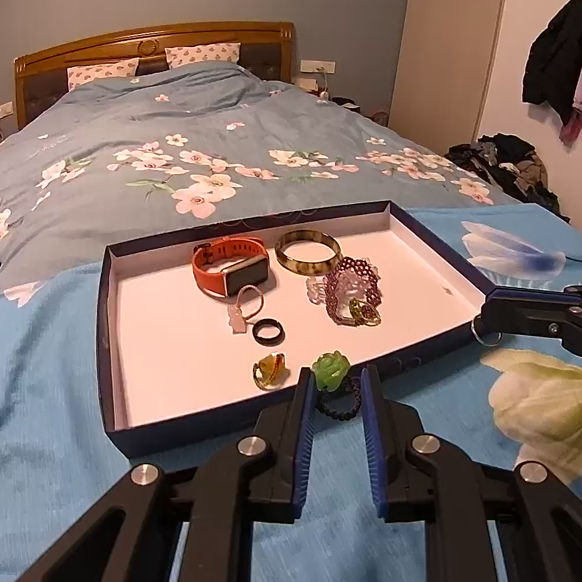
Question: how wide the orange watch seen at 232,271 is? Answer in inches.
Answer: 2.4 in.

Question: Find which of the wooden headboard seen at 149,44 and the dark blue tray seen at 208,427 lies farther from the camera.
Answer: The wooden headboard.

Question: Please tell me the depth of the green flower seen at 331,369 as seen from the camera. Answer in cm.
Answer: 12.7 cm.

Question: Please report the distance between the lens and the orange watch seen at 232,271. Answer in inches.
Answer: 10.2 in.

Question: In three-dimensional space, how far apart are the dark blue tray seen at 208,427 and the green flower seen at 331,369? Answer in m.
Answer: 0.090 m.

